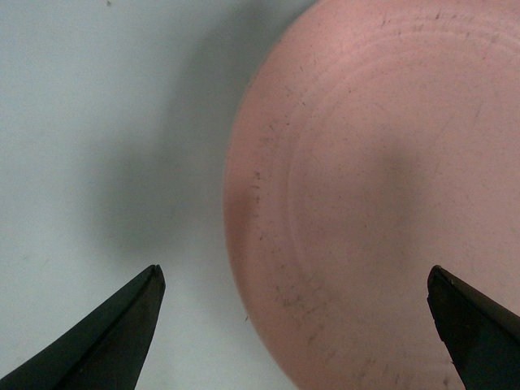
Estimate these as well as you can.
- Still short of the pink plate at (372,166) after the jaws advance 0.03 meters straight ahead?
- Yep
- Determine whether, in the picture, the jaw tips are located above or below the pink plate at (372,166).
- The jaw tips appear below the pink plate at (372,166) in the picture.
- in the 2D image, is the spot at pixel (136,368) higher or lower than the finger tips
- In the 2D image, the spot at pixel (136,368) appears lower than the finger tips.
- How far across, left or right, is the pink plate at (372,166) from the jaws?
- The side offset from the fingertips to the pink plate at (372,166) works out to 47 millimeters to the right.
